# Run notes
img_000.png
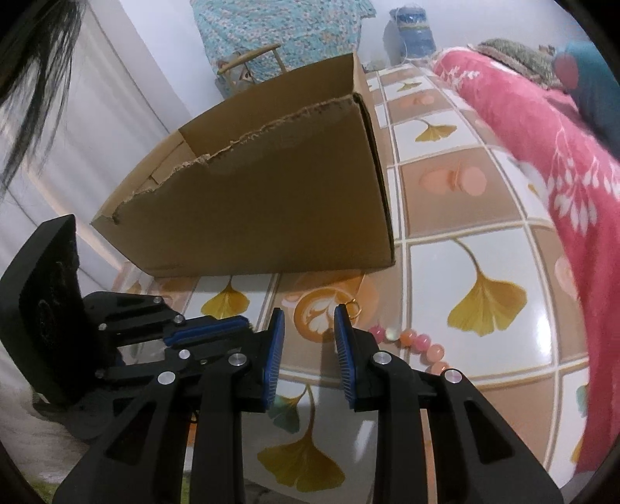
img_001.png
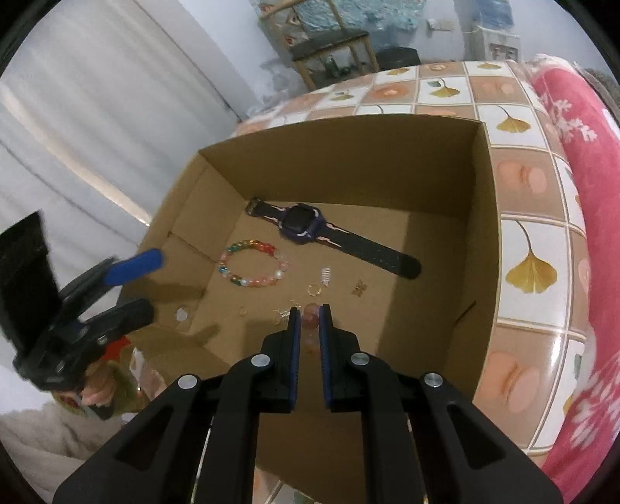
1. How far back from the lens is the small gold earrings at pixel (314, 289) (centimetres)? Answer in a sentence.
Its depth is about 23.1 centimetres.
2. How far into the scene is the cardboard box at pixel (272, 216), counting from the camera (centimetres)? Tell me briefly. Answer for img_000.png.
Approximately 13.4 centimetres.
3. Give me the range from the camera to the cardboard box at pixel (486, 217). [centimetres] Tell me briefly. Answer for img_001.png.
Close to 10.0 centimetres.
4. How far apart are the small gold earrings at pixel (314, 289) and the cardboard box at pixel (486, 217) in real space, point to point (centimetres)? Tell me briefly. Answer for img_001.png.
approx 16.6 centimetres
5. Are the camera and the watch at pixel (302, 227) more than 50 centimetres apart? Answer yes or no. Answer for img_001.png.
no
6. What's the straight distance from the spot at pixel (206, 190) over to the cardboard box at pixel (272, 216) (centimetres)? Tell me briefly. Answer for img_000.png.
approx 4.1 centimetres
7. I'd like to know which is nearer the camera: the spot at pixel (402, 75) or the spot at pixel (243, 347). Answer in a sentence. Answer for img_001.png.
The spot at pixel (243, 347) is closer to the camera.
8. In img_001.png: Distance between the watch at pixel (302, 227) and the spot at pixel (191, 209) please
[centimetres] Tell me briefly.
approx 13.9 centimetres
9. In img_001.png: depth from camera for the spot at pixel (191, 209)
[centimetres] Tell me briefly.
Roughly 26.2 centimetres.
